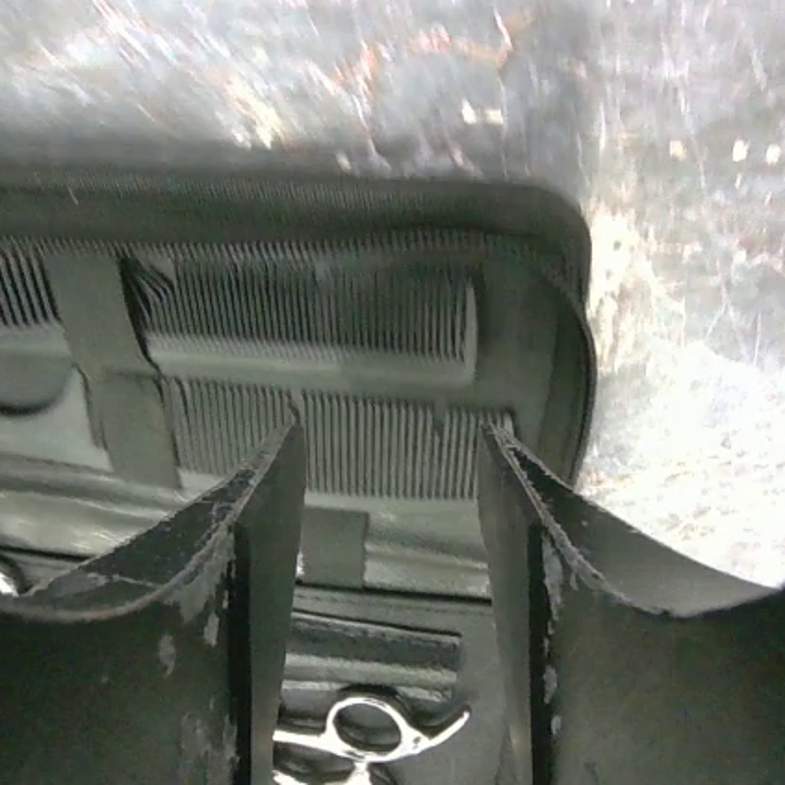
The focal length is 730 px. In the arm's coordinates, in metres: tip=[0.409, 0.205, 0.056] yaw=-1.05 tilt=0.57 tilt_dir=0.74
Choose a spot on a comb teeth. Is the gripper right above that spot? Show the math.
Comb teeth: at (340, 433)
Going straight down, the gripper lands at: (407, 398)
Error right in the image ≈ -0.017 m
Error up in the image ≈ -0.012 m
Image right, in the arm's axes = (cos(yaw), sin(yaw)) = (cos(-1.05), sin(-1.05)) = (0.498, -0.867)
Image up, in the arm's axes = (-sin(yaw), cos(yaw)) = (0.867, 0.498)
Move = error right · image right + error up · image up = -0.017 · (0.498, -0.867) + (-0.012) · (0.867, 0.498) = (-0.019, 0.009) m
New position = tip + move = (0.409, 0.205) + (-0.019, 0.009) = (0.390, 0.214) m
Length of the move = √((-0.019)² + 0.009²) = 0.021 m
Lined up (within 0.02 m)? 0.021 ≥ 0.02, so no
